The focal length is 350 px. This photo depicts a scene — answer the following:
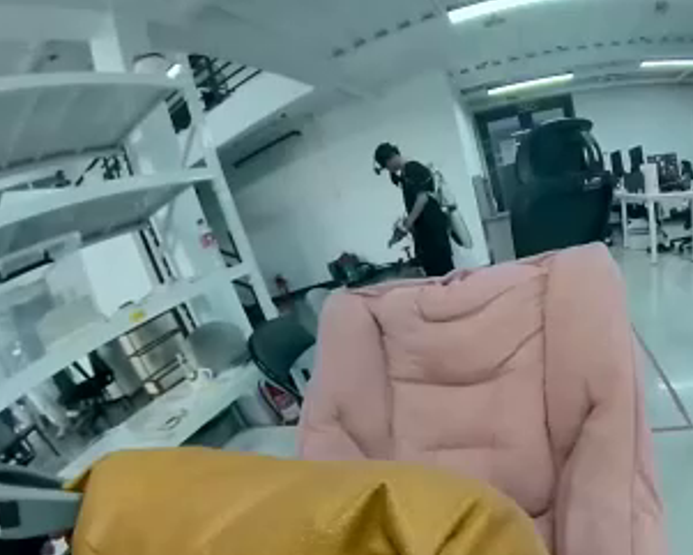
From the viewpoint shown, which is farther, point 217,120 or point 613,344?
point 217,120

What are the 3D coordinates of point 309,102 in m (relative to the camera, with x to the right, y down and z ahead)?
(-0.486, -2.141, 4.432)

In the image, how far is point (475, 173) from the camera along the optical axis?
479.4 centimetres

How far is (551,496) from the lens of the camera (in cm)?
45.9

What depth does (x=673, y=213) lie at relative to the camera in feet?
11.580

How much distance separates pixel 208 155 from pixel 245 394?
1.266 metres

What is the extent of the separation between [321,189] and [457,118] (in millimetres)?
2079

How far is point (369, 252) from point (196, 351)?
3.977 meters

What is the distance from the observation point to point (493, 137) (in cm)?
523.7

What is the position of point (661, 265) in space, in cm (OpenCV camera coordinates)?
(328.5, -38.6, 291.5)

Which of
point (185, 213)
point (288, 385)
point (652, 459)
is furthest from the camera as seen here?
point (185, 213)

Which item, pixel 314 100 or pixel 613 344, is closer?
pixel 613 344

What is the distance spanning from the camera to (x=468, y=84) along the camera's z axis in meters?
4.996

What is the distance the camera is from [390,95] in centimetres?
473.5

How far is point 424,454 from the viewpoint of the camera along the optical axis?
645 millimetres

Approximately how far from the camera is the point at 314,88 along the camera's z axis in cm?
395.0

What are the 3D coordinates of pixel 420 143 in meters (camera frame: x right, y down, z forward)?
(0.917, -1.815, 4.758)

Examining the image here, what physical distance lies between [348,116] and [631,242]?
415.6 centimetres

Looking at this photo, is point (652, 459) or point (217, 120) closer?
point (652, 459)

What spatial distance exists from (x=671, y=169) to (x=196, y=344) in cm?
444.5

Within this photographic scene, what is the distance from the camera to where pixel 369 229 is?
5.217 m

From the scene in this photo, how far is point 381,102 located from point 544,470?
507.5cm

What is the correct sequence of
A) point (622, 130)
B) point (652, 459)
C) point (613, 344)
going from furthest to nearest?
1. point (622, 130)
2. point (613, 344)
3. point (652, 459)
